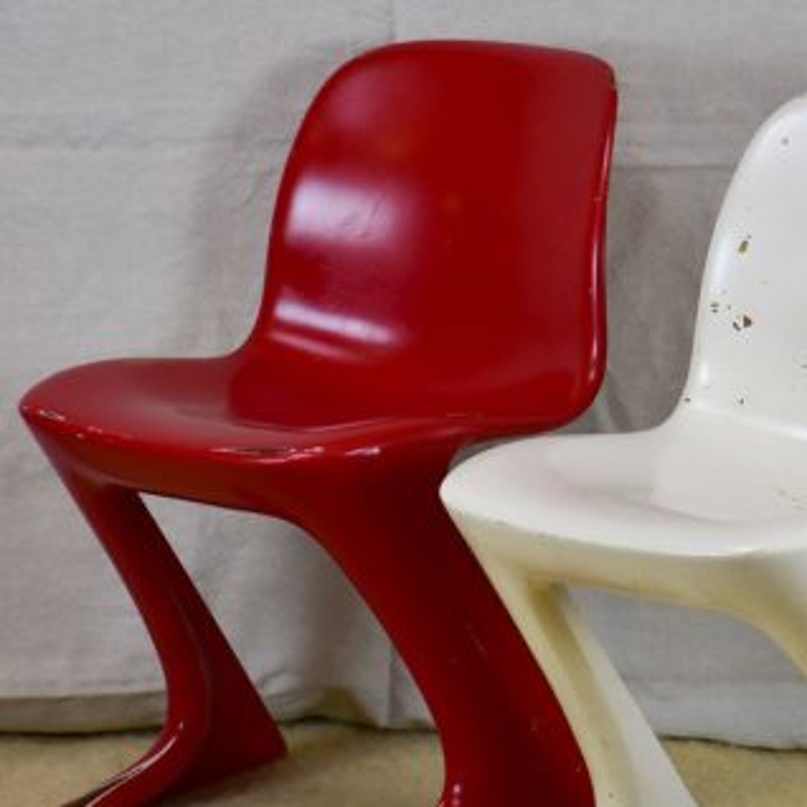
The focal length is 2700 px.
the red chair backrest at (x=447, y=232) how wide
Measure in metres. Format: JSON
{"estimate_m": 0.37}
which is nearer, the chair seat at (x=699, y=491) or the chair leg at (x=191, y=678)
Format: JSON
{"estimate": "chair seat"}
